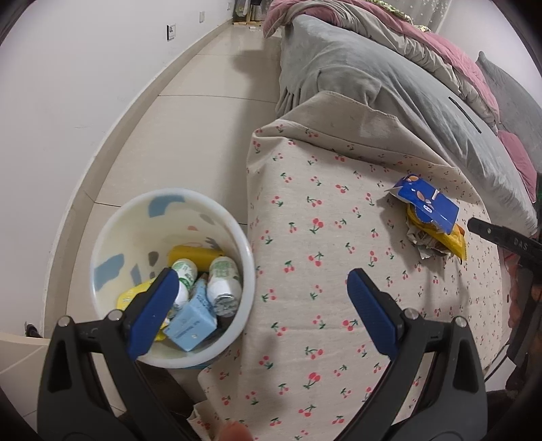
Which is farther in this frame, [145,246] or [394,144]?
[145,246]

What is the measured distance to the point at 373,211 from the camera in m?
0.232

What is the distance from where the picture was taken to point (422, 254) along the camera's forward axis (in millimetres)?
204

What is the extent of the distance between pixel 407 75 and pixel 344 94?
0.133m

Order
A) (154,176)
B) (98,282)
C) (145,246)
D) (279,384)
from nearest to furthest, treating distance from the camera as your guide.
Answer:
(279,384) → (98,282) → (145,246) → (154,176)

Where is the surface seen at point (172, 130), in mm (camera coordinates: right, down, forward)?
(-327, -304, 667)

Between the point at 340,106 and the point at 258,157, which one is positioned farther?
the point at 258,157

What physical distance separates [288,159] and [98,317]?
10.97 inches

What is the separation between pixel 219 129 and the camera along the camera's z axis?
0.693 meters

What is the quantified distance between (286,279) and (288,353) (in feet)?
0.225

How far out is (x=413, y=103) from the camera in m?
0.204

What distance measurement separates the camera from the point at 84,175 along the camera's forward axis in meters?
0.435

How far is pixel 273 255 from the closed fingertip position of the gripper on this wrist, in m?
0.058

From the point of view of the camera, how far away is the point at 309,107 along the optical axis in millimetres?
230

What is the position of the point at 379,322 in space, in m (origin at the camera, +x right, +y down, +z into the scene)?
(0.048, 0.045, 0.068)

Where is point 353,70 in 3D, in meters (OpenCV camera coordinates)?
(0.110, -0.174, 0.190)

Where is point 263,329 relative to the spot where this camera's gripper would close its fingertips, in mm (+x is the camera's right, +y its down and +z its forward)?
(1, 63, 27)

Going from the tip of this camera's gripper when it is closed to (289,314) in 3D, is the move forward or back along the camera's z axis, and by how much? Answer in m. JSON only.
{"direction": "forward", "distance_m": 0.036}

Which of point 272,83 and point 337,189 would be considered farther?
point 272,83

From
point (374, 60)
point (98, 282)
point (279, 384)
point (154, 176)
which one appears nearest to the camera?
point (279, 384)

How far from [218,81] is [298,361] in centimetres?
108.5

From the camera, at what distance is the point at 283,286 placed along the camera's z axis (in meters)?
0.177

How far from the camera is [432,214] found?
182mm

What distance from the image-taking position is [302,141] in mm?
261

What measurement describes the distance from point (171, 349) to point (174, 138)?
2.180 feet

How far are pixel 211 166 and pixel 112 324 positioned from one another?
0.596 metres

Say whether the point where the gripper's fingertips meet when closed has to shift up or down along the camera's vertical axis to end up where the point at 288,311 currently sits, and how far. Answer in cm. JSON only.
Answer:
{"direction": "down", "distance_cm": 5.0}
